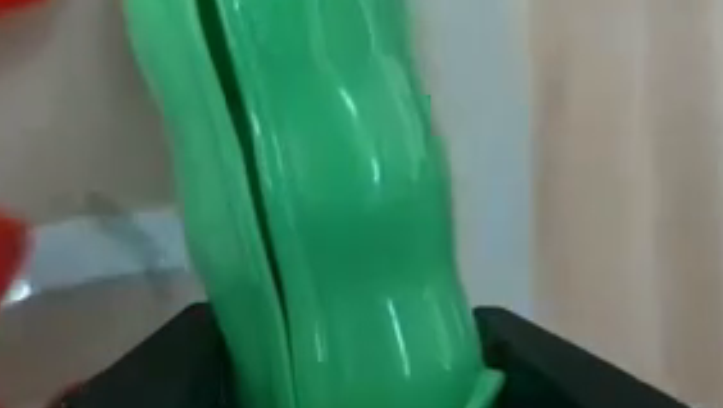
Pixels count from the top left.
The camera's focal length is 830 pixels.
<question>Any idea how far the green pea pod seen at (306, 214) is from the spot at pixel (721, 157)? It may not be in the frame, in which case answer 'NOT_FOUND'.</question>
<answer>9.6 in</answer>
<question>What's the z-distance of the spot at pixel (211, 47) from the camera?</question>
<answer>3.7 in</answer>
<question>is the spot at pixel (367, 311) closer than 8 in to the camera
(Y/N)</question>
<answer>Y</answer>
